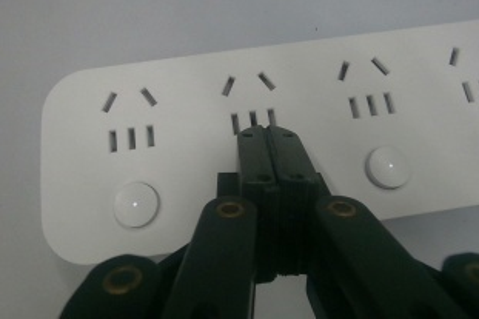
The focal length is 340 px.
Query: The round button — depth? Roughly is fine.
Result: Maybe 11 cm.
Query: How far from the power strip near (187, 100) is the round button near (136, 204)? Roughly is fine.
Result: Looks like 4 cm.
